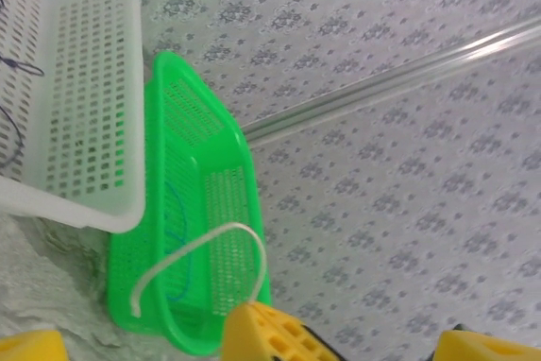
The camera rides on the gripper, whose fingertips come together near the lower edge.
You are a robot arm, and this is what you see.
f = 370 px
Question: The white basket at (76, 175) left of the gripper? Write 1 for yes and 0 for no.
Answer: 1

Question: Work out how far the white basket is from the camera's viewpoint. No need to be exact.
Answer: 334 mm.

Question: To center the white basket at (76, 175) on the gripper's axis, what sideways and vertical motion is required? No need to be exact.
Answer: Left by 156 mm, then down by 43 mm.

